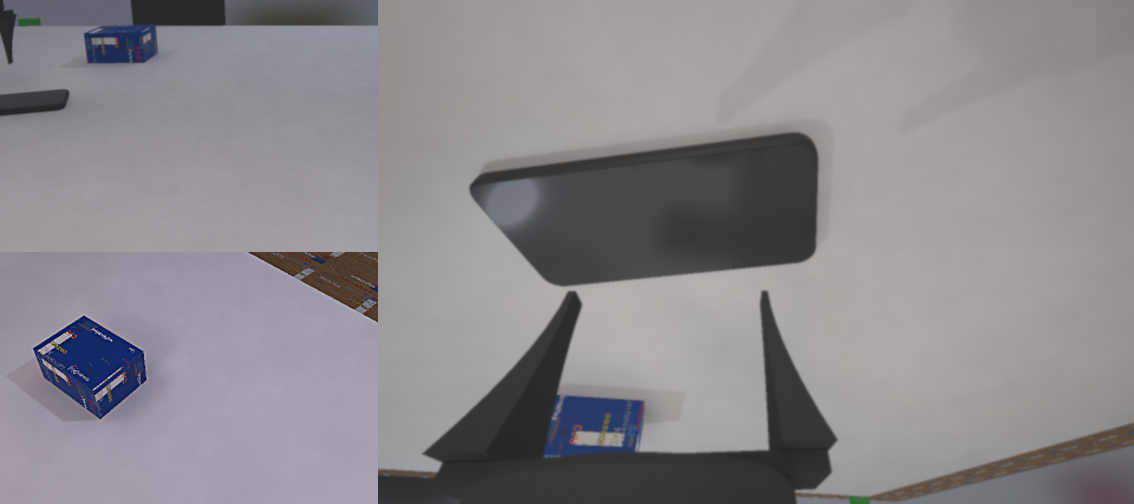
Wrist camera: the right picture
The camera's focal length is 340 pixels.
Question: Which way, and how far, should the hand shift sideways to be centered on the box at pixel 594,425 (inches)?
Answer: left 4.5 in

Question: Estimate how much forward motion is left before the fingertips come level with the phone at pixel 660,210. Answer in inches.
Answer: 1.9 in

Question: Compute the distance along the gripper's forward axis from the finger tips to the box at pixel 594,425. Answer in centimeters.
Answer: 3.2 cm

